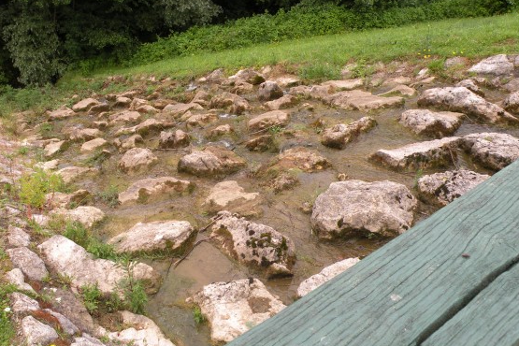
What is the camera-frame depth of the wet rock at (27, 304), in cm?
229.5
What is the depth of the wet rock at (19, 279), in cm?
252.7
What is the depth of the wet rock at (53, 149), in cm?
668.0
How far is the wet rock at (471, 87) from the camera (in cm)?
555.9
